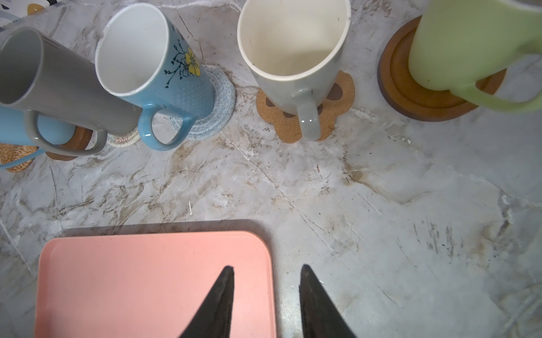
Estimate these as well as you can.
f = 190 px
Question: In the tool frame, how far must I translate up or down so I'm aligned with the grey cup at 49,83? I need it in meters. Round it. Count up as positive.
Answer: 0.07

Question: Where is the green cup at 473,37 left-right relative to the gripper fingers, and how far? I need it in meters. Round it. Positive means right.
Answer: 0.14

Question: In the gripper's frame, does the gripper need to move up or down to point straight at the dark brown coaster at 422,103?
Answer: up

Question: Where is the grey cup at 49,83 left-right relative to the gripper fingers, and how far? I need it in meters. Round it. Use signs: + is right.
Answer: -0.22

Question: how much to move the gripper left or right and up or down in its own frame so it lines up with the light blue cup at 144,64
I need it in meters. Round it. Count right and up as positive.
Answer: [-0.13, 0.09]

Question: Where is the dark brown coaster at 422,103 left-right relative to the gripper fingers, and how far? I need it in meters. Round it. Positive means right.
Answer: 0.16

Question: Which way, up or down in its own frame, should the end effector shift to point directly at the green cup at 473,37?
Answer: up

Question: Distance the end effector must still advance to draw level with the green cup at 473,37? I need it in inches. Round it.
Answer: 3

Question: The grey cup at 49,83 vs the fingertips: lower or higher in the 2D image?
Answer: higher

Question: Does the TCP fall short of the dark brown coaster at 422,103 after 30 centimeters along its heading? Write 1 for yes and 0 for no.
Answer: 0

